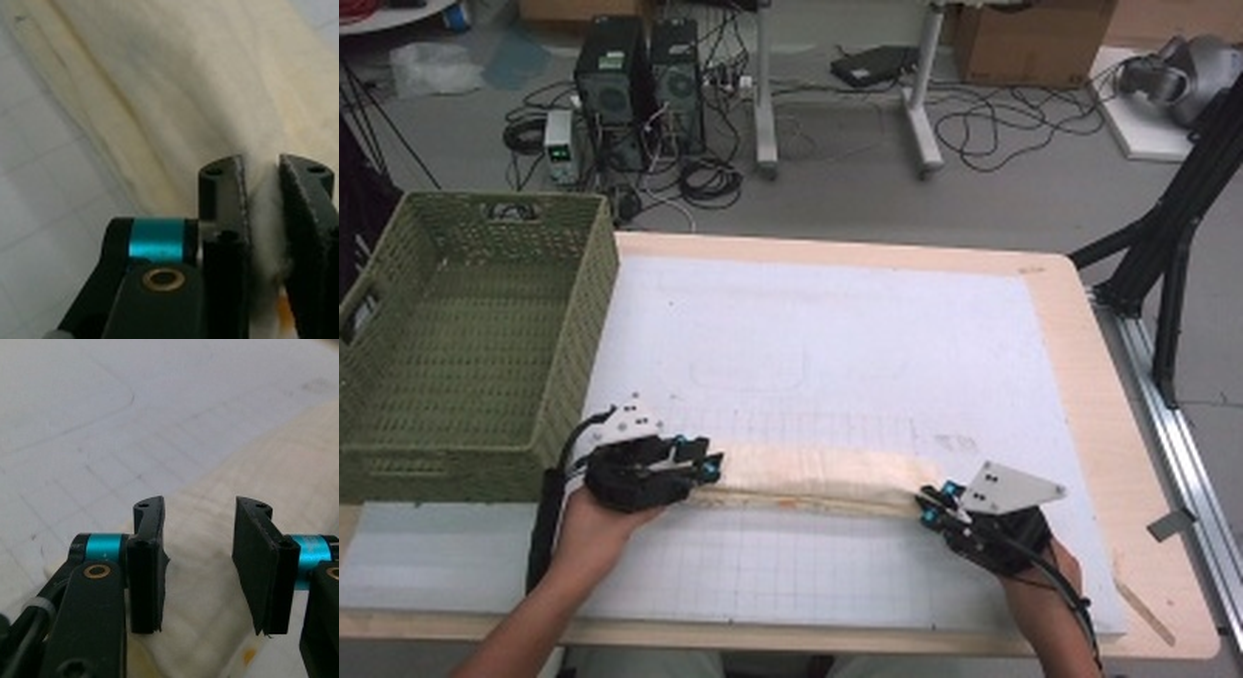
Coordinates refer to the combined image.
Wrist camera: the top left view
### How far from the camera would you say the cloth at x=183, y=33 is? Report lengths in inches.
About 4.6 in.

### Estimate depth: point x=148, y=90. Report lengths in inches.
About 4.6 in.

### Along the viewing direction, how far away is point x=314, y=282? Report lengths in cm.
About 7.4 cm.

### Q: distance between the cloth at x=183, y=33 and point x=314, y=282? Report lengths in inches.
About 2.6 in.

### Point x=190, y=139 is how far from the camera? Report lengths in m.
About 0.107 m.

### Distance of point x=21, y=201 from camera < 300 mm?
Yes.

